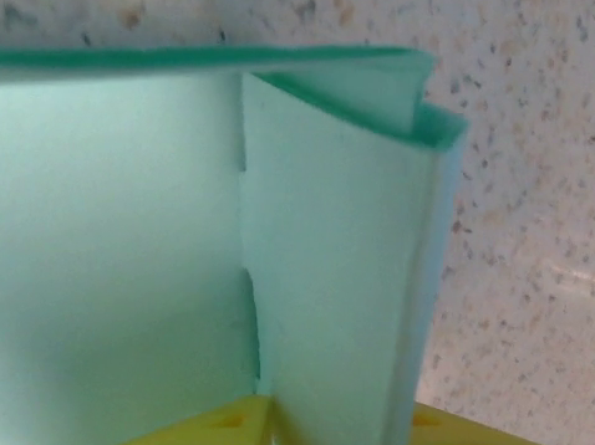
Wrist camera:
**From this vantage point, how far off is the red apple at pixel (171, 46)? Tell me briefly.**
The camera can't see the red apple from here.

**Where in the image do you see the box, and how far from the camera (in m)?**
(102, 282), 0.076 m

**How far is the point at (197, 87) from where the picture was taken? Tell me briefly.**
Depth: 0.070 m.

